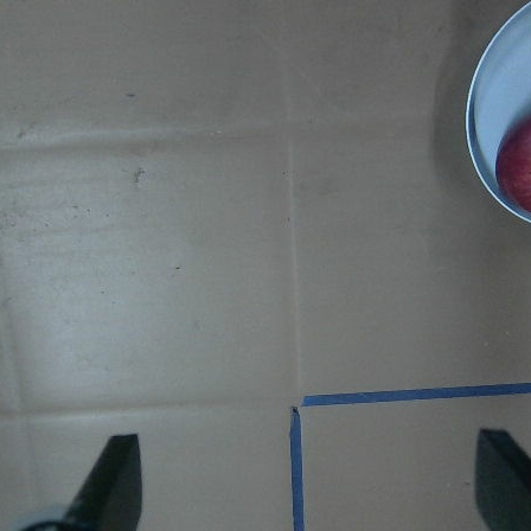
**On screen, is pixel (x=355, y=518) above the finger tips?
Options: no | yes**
no

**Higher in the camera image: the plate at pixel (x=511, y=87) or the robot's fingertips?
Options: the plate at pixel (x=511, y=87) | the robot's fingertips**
the plate at pixel (x=511, y=87)

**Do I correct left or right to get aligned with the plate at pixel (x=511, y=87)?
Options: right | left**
right

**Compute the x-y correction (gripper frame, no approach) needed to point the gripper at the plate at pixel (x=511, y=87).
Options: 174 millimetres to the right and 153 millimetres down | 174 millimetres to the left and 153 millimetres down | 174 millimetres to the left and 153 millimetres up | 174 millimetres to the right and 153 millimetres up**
174 millimetres to the right and 153 millimetres up

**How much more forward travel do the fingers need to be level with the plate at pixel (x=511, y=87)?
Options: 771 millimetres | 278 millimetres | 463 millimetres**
278 millimetres

